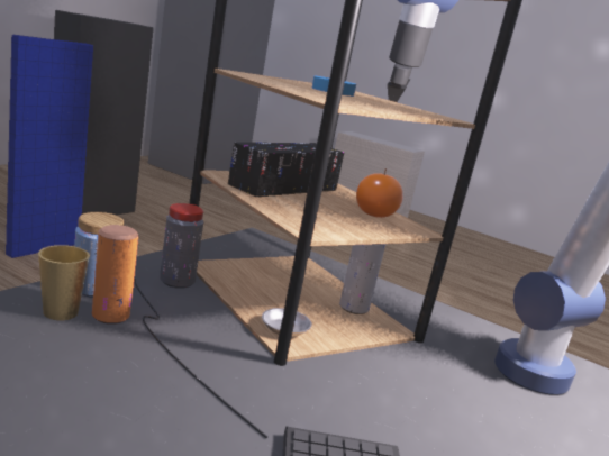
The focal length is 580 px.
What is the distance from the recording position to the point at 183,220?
93.3 cm

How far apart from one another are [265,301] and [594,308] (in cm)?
50.1

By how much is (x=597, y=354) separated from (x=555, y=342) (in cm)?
197.8

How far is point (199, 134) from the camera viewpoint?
100.0 cm

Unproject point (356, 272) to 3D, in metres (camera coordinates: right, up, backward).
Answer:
(0.086, -0.074, -0.972)

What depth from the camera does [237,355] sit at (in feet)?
2.64

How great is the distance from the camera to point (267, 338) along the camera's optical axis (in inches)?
33.65

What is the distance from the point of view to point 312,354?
2.752 feet

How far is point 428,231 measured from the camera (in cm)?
92.0

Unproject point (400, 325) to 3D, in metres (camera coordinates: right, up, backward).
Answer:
(0.162, -0.165, -0.989)

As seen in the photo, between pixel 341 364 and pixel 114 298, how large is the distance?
33.4cm

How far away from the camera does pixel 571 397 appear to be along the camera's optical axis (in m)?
0.88

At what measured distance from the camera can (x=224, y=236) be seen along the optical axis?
126.3cm

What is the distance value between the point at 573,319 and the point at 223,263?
59.9 cm

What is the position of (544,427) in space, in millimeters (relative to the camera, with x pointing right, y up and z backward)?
(320, -267, -783)

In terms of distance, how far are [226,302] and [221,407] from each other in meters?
0.27

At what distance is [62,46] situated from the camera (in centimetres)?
226.1
